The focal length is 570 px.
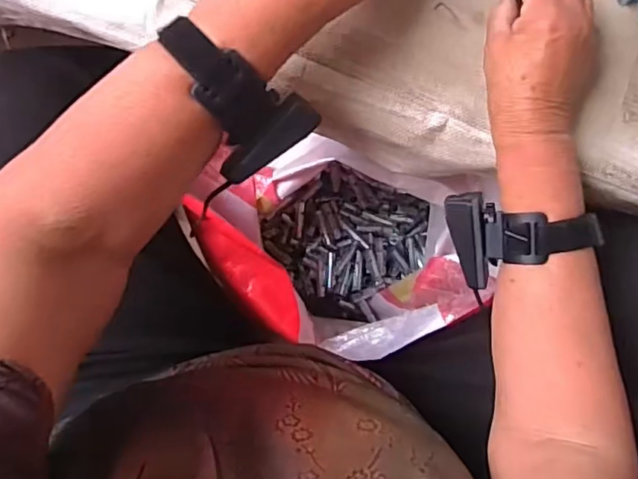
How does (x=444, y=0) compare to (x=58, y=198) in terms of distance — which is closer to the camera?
(x=58, y=198)

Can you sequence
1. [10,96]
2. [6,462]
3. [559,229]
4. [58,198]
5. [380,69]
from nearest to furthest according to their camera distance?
[6,462] → [58,198] → [559,229] → [380,69] → [10,96]

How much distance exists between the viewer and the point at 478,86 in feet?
1.37

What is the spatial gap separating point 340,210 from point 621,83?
30.9cm

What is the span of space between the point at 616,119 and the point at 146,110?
0.34 meters

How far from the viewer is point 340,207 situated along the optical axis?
642 millimetres

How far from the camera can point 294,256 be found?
651 mm

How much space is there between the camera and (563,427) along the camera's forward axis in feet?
1.17

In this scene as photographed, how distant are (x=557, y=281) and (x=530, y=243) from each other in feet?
0.10

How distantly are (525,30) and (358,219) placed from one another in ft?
1.01

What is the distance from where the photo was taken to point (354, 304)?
2.081 feet

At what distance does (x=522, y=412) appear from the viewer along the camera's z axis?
37.6 centimetres

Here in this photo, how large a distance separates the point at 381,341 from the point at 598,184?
223 mm

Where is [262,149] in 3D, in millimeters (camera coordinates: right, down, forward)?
(-36, -57, 368)

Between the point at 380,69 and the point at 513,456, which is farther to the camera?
the point at 380,69

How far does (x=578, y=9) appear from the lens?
0.37 metres

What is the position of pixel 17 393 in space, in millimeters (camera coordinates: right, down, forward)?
(-127, 65, 250)

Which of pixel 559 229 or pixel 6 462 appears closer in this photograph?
pixel 6 462

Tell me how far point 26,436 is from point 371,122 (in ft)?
0.95

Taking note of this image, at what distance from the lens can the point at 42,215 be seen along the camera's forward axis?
0.30 meters

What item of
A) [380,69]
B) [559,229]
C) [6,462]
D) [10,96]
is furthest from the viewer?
[10,96]

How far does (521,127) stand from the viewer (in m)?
0.38

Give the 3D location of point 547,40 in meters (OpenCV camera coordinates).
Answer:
(0.146, -0.127, 0.357)
